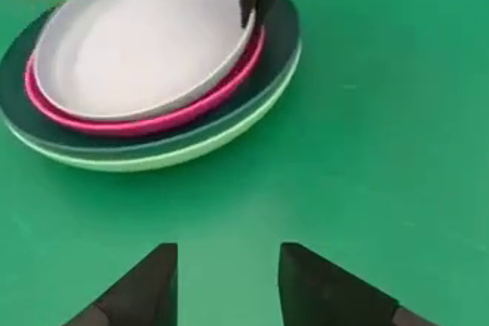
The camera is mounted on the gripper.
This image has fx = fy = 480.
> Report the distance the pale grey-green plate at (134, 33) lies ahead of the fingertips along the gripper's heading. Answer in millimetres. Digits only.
327
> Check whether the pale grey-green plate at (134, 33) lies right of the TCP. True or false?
false
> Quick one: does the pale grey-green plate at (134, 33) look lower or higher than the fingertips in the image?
higher
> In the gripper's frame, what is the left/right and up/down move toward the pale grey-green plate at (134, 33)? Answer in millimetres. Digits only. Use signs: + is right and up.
(-52, 33)
